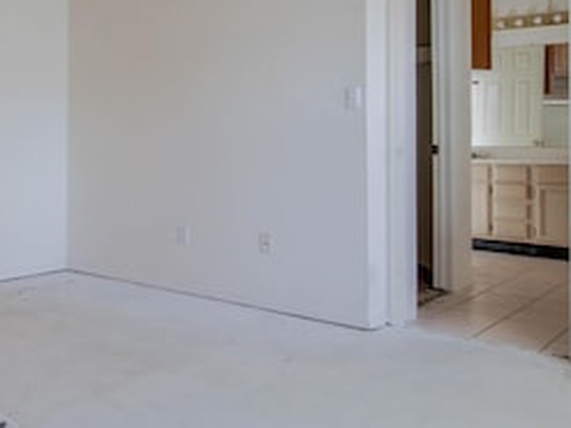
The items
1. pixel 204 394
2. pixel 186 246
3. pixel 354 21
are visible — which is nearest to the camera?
pixel 204 394

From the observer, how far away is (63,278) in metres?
4.99

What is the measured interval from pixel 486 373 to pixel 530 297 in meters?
1.68

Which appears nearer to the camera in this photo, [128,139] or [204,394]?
[204,394]

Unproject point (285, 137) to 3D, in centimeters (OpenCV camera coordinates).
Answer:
(-2, -46, 425)

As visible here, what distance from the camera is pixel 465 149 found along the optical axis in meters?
5.22

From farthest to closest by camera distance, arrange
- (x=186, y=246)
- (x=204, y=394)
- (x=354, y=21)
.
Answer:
(x=186, y=246) → (x=354, y=21) → (x=204, y=394)

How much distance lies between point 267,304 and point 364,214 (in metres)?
0.85

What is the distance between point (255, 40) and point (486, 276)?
2608mm

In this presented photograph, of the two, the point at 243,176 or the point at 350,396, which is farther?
the point at 243,176

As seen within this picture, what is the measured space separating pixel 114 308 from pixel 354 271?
4.67ft

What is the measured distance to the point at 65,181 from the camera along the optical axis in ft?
17.2

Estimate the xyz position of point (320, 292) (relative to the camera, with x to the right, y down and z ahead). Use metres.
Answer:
(0.16, 0.42, 4.22)

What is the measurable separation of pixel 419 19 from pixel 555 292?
2019mm

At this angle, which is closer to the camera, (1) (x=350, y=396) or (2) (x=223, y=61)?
(1) (x=350, y=396)

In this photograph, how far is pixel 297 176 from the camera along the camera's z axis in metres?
4.24

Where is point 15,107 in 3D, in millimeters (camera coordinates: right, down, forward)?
(-1932, -747, 4778)

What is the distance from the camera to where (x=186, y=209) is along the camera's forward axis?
4.71 meters

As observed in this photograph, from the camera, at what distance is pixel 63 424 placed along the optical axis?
2.60 m

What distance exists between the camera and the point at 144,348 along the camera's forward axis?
3.57 meters

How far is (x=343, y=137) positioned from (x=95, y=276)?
2.20 metres

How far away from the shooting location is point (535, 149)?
22.1 ft

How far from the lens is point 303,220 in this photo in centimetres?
424
